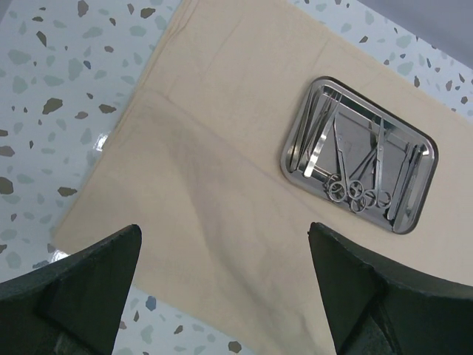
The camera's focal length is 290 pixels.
Question: how far is the hand from the cloth near (188,170) at the finger tips
Answer: 22.7 cm

Question: how far is the hand from the tray near (409,159) at the finger tips
Answer: 41.0 cm

